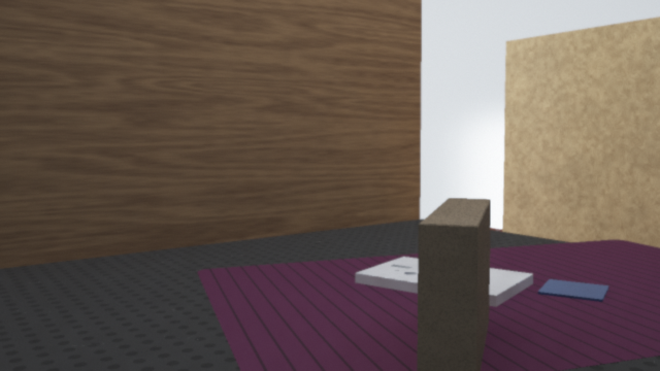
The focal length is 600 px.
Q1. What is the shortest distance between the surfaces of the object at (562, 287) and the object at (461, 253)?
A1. Around 12 cm

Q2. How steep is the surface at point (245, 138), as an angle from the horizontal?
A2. Around 90°

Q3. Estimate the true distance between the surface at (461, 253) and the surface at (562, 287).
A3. Around 32 cm

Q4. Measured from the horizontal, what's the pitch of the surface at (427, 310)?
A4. Around 90°

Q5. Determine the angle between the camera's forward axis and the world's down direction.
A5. Around 85°

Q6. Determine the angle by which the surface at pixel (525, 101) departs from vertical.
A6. Around 0°

